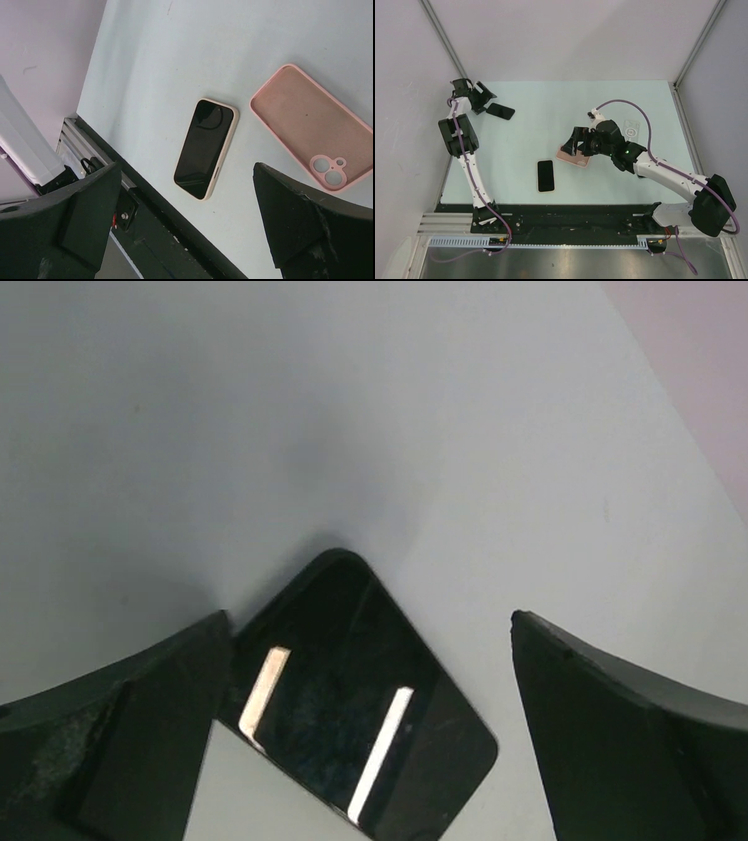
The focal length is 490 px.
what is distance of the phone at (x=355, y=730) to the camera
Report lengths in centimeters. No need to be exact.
approximately 18 cm
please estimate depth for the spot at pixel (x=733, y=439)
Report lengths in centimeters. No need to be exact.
approximately 28 cm
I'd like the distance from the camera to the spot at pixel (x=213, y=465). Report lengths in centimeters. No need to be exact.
approximately 14 cm
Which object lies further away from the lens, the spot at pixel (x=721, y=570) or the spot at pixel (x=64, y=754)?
the spot at pixel (x=721, y=570)
